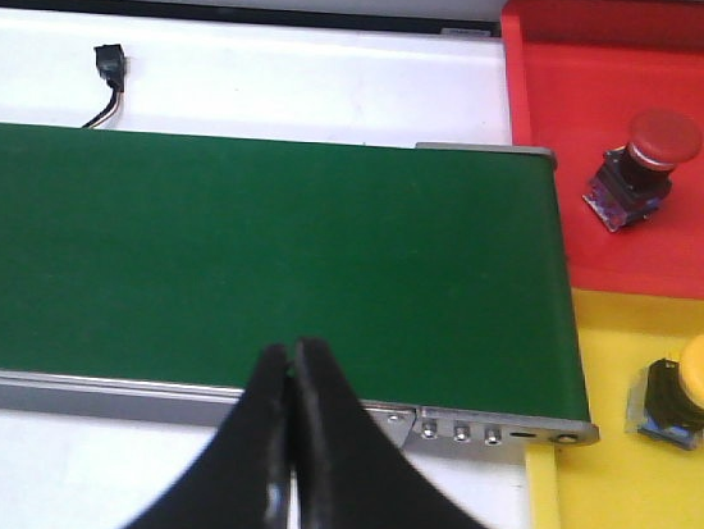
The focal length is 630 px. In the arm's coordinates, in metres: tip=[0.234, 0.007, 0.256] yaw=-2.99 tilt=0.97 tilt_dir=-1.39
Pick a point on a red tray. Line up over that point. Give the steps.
Red tray: at (551, 95)
Spot straight below the gripper: below the picture
Gap right in the picture ≈ 0.178 m
Gap up in the picture ≈ 0.304 m
Picture right, in the arm's axes = (cos(yaw), sin(yaw)) = (cos(-2.99), sin(-2.99)) = (-0.989, -0.151)
Picture up, in the arm's axes = (-sin(yaw), cos(yaw)) = (0.151, -0.989)
Move = gap right × picture right + gap up × picture up = 0.178 × (-0.989, -0.151) + 0.304 × (0.151, -0.989) = (-0.130, -0.328) m
New position = tip + move = (0.234, 0.007) + (-0.130, -0.328) = (0.104, -0.321) m
Length of the move = √((-0.130)² + (-0.328)²) = 0.353 m
Lined up before the move (within 0.02 m)? 0.353 ≥ 0.02, so no
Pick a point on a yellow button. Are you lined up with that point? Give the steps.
Yellow button: at (677, 397)
Spot straight below the gripper: below the picture
Gap right in the picture ≈ 0.169 m
Gap up in the picture ≈ 0.063 m
Picture right, in the arm's axes = (cos(yaw), sin(yaw)) = (cos(-2.99), sin(-2.99)) = (-0.989, -0.151)
Picture up, in the arm's axes = (-sin(yaw), cos(yaw)) = (0.151, -0.989)
Move = gap right × picture right + gap up × picture up = 0.169 × (-0.989, -0.151) + 0.063 × (0.151, -0.989) = (-0.158, -0.088) m
New position = tip + move = (0.234, 0.007) + (-0.158, -0.088) = (0.076, -0.081) m
Length of the move = √((-0.158)² + (-0.088)²) = 0.181 m
Lined up (within 0.02 m)? 0.181 ≥ 0.02, so no
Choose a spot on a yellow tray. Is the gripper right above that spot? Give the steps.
Yellow tray: at (602, 466)
Spot straight below the gripper: below the picture
Gap right in the picture ≈ 0.144 m
Gap up in the picture ≈ 0.044 m
Picture right, in the arm's axes = (cos(yaw), sin(yaw)) = (cos(-2.99), sin(-2.99)) = (-0.989, -0.151)
Picture up, in the arm's axes = (-sin(yaw), cos(yaw)) = (0.151, -0.989)
Move = gap right × picture right + gap up × picture up = 0.144 × (-0.989, -0.151) + 0.044 × (0.151, -0.989) = (-0.136, -0.065) m
New position = tip + move = (0.234, 0.007) + (-0.136, -0.065) = (0.098, -0.058) m
Length of the move = √((-0.136)² + (-0.065)²) = 0.151 m
Lined up (within 0.02 m)? 0.151 ≥ 0.02, so no
